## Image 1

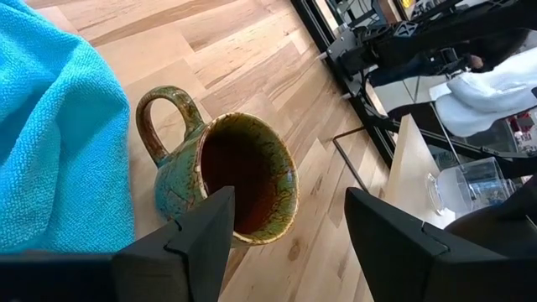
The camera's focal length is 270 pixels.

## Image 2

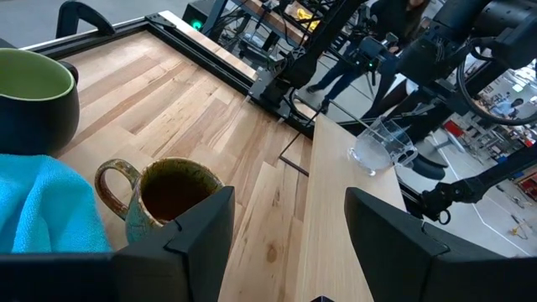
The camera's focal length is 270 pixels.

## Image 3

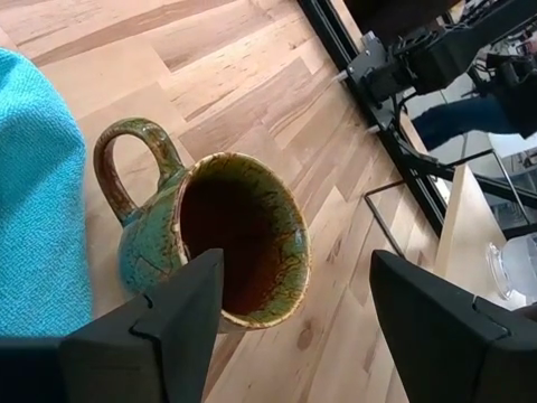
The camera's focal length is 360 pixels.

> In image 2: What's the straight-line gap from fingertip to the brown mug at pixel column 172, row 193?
27.0 centimeters
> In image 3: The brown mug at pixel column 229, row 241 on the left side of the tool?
yep
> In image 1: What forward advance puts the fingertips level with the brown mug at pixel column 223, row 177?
15.1 centimeters
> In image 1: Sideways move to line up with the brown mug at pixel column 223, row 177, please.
5.8 centimeters left
